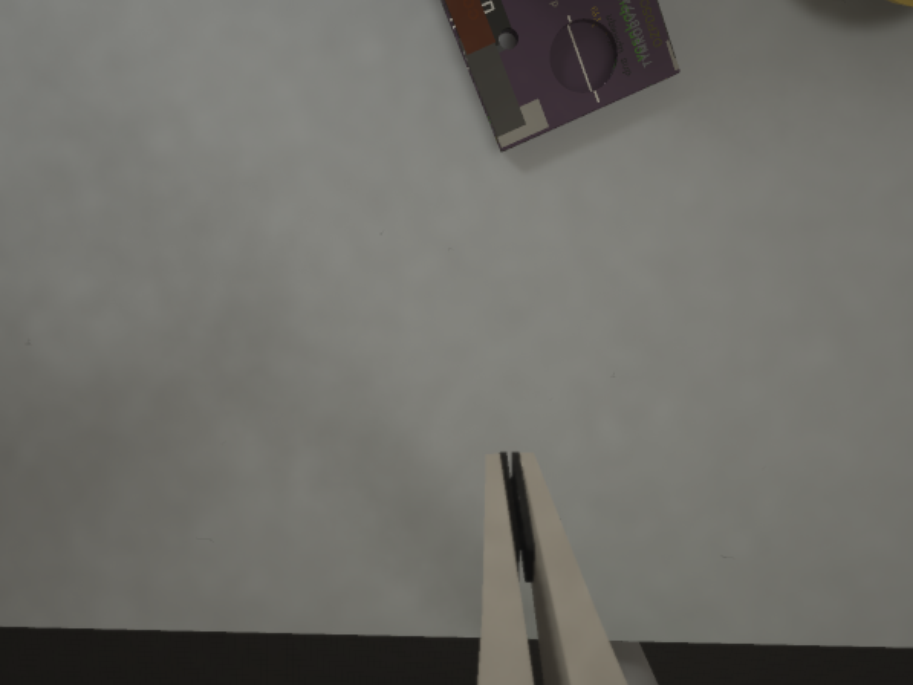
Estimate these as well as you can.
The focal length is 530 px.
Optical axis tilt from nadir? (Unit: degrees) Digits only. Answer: 14
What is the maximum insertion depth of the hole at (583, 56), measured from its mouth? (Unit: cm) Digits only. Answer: 0.6
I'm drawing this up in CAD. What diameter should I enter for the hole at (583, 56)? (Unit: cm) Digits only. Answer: 4.0
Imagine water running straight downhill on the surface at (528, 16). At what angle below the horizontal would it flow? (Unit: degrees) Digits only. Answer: 0
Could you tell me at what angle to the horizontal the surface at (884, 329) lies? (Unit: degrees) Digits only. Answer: 0
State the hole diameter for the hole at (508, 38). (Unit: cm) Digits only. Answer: 1.2
